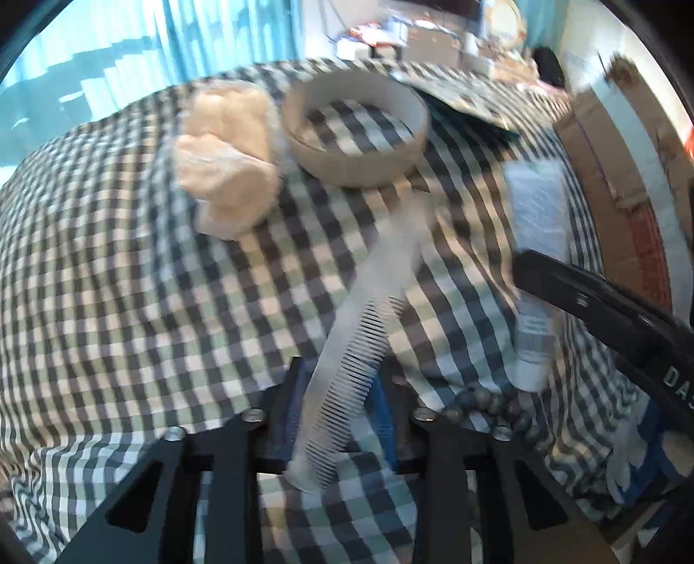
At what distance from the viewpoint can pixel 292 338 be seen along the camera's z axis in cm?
14.3

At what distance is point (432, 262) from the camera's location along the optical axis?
14.6cm

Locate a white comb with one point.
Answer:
[356, 347]

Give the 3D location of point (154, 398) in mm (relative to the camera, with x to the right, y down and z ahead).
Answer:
(-115, 64, 133)

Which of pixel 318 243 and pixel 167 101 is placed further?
pixel 167 101

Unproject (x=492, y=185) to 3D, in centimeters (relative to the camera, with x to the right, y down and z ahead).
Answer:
(11.6, -8.3, 16.0)

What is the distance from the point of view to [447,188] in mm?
155

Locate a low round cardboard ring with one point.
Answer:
[360,130]

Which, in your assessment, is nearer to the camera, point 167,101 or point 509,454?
point 509,454

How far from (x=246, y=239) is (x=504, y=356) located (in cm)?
17.2

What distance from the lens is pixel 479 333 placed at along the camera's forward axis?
0.440ft

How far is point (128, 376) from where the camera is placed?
0.443ft

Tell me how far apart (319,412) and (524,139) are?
279 millimetres

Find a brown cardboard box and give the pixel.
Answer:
(625, 182)

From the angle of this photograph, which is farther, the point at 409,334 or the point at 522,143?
the point at 522,143

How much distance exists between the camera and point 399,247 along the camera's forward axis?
0.486 feet

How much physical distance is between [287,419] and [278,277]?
0.095m

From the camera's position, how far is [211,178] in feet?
0.369

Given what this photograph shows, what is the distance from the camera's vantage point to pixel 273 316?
0.491 ft

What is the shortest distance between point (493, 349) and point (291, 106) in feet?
0.662
